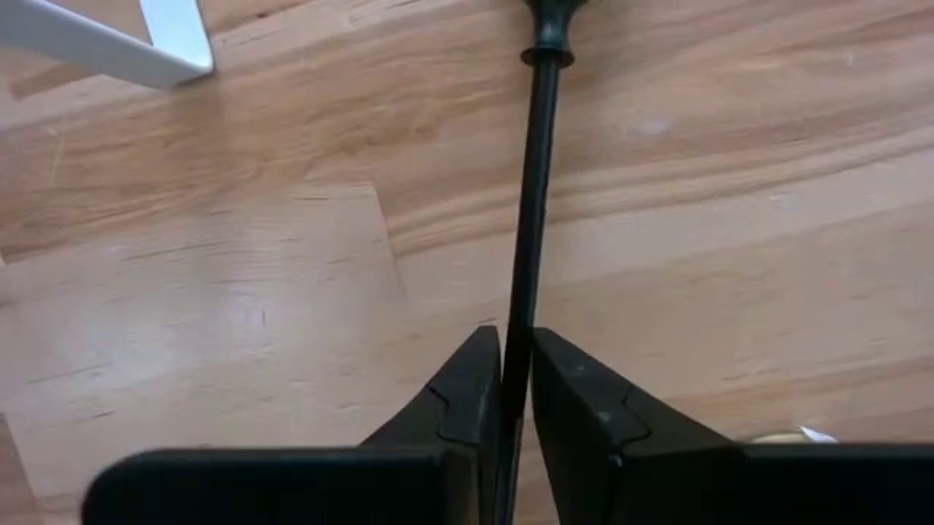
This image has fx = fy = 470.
**up or down in the cam view to aim at the thin stem @ (521, 285)**
Up.

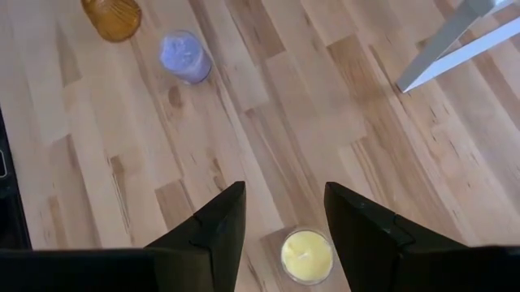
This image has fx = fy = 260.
**up or down in the cam view to aim at the yellow holder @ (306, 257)**
Down.

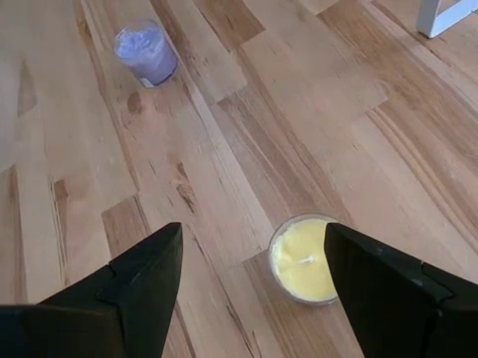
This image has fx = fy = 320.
**up or down in the cam view to aim at the yellow candle @ (303, 261)**
Down.

